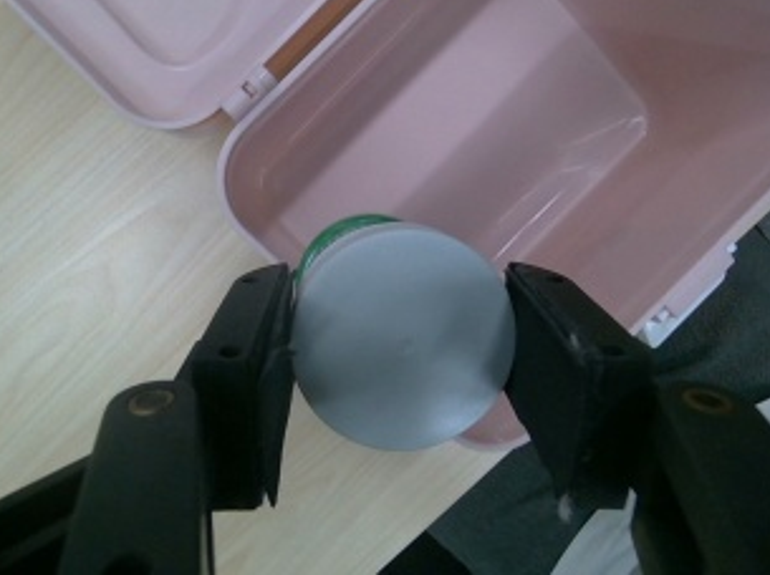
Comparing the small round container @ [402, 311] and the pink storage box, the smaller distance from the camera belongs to the small round container.
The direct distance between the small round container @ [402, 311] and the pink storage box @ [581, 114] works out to 11.1 in.
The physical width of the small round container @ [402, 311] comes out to 1.5 in.
